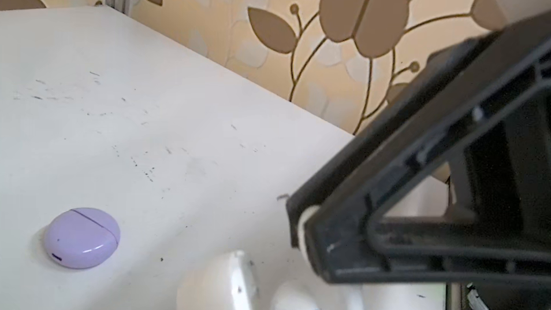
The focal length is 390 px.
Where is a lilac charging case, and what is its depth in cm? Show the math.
Pixel: (84, 233)
Endpoints: (81, 207), (81, 268)
Size in the image = 268 − 207 = 61 px
True size ≈ 4.5 cm
Distance = focal length × true size / size in the image = 390 × 4.5 / 61 = 28.8 cm
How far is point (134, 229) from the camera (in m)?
0.332
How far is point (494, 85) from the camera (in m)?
0.085
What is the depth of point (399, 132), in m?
0.095
